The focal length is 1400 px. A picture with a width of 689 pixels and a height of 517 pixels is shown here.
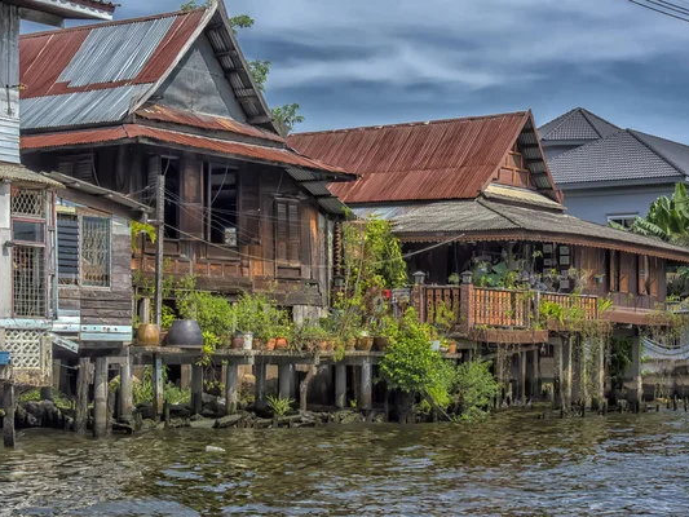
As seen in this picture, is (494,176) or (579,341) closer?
(579,341)

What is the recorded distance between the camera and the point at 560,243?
1490 inches

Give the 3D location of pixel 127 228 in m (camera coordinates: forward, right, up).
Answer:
(26.08, -4.03, 0.56)

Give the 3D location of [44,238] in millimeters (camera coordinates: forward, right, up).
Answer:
(23685, -5049, 337)

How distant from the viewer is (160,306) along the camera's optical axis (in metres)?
27.7

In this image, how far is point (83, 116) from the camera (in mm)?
31585

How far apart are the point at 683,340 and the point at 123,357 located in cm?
2165

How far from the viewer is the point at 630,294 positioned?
42.2 m

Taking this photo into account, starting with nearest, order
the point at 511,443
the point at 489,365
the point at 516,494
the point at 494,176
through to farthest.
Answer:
the point at 516,494, the point at 511,443, the point at 489,365, the point at 494,176

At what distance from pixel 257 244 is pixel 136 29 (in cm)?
625

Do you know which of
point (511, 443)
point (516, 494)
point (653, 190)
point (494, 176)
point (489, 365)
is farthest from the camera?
point (653, 190)

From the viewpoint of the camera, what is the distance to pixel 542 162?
4340cm

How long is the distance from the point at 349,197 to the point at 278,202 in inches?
336

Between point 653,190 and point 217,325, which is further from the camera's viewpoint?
point 653,190

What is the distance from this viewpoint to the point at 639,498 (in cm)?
2053

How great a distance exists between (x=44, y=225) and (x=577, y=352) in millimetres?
15957

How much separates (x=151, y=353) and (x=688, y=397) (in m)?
20.6

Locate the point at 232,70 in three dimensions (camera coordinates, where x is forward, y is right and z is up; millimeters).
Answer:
(33971, -2720, 4549)

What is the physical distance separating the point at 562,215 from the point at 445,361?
13877 millimetres

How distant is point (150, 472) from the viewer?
71.5 feet

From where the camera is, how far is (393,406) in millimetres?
31083

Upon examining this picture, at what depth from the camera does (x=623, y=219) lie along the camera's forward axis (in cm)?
5584

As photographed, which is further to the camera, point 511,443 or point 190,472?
point 511,443
